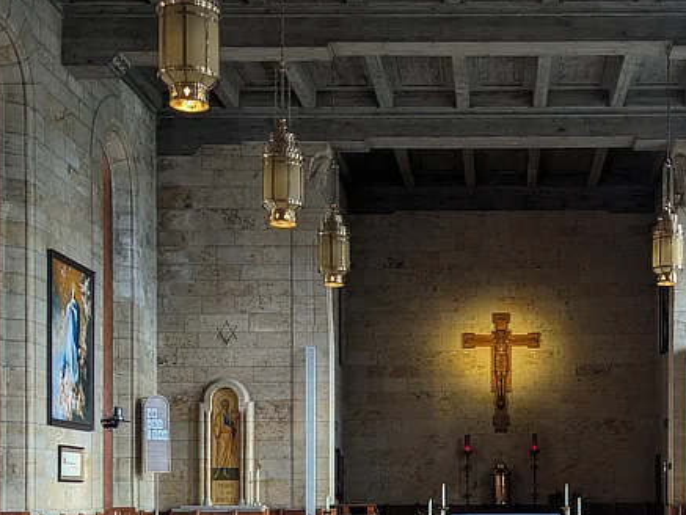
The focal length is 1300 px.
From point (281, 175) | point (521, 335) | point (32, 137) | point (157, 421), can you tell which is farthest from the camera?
point (521, 335)

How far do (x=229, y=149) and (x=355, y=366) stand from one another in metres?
6.98

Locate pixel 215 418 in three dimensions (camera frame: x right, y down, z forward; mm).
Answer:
(-2106, 2685, 21865)

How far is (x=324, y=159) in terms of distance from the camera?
73.0ft

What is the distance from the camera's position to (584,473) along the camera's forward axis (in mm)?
26674

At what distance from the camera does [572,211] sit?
27.3m

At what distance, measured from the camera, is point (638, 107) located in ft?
69.9

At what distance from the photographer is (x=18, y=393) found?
1548 centimetres

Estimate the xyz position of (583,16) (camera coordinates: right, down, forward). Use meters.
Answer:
(3.12, -3.13, 16.86)

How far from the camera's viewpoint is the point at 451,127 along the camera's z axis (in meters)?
21.9

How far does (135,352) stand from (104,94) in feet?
13.3

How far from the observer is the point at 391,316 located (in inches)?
1085

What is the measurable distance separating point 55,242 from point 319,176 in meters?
6.45

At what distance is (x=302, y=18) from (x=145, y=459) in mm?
7046

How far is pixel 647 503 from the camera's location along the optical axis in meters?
26.1

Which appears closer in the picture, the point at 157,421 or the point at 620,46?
the point at 620,46

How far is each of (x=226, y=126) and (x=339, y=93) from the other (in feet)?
6.46

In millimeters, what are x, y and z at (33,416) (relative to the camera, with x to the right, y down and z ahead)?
(-3597, 1876, 15600)

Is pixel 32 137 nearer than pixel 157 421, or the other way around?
pixel 32 137

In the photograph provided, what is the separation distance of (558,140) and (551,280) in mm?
6064

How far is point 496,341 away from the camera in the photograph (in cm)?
2699

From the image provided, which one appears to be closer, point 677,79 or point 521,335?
point 677,79

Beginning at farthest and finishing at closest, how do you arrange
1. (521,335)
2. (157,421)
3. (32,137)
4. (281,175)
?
(521,335), (157,421), (32,137), (281,175)
